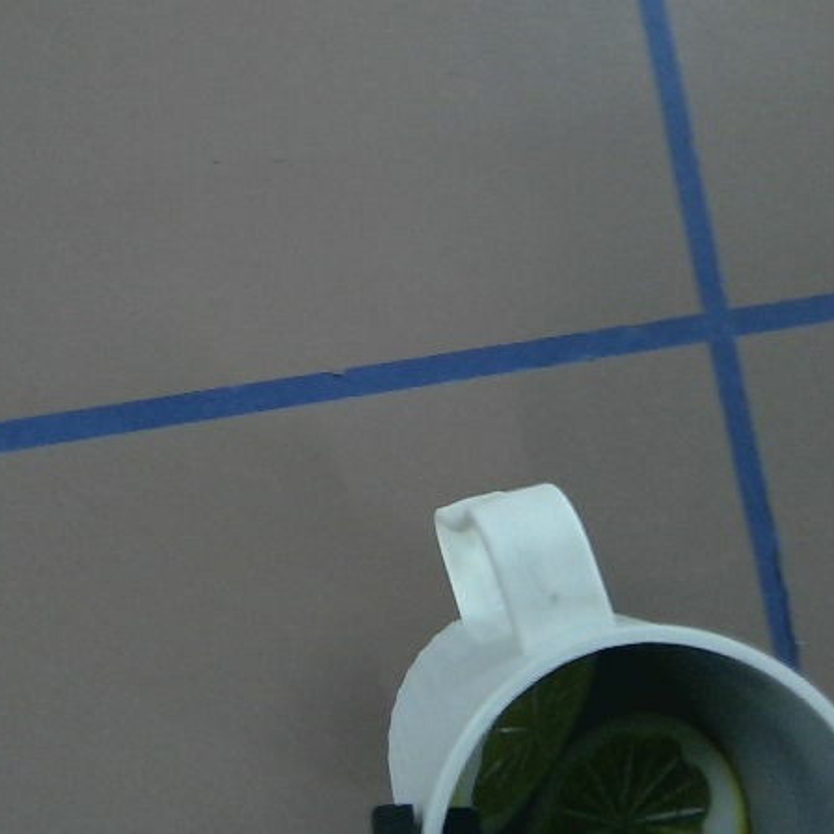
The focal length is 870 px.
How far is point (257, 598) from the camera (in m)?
0.306
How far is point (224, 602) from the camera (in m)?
0.305
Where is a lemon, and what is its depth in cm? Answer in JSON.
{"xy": [643, 773], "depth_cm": 22.7}
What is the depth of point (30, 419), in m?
0.303
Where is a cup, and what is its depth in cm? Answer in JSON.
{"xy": [535, 609], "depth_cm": 19.7}
